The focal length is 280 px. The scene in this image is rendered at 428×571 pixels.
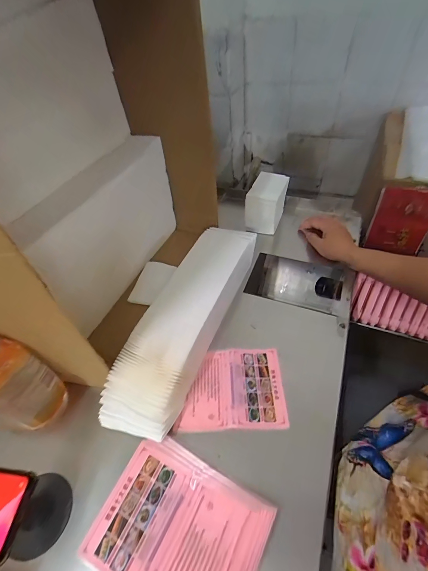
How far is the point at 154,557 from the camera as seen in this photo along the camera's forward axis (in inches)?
11.99

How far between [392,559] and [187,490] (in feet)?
0.691

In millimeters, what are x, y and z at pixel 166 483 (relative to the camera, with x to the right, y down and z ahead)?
(-58, 242, 348)

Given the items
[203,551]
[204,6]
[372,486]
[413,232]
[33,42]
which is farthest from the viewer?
[204,6]

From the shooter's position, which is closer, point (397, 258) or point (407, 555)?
point (407, 555)

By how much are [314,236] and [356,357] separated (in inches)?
28.53

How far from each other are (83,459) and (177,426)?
17.8cm

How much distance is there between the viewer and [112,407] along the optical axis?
392 millimetres

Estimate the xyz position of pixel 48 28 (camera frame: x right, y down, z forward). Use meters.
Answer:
(-0.257, -0.398, 0.443)

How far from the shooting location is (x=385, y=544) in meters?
0.266

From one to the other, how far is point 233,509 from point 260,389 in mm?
151

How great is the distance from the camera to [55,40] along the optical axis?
0.453 metres

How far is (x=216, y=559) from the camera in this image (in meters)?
0.297

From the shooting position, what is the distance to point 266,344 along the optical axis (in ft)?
2.785

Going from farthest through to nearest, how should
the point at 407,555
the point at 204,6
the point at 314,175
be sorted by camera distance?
the point at 314,175 > the point at 204,6 > the point at 407,555

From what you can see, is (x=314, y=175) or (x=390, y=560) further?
(x=314, y=175)

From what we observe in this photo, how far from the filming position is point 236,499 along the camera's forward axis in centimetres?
32.8

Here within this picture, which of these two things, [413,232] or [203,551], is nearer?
[203,551]

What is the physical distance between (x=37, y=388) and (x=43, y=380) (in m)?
0.013

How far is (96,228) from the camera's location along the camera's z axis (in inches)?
20.81

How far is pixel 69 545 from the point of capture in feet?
1.212

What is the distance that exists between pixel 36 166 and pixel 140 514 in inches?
22.65

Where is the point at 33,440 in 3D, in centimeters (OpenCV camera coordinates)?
(-27.2, 23.4, 42.9)
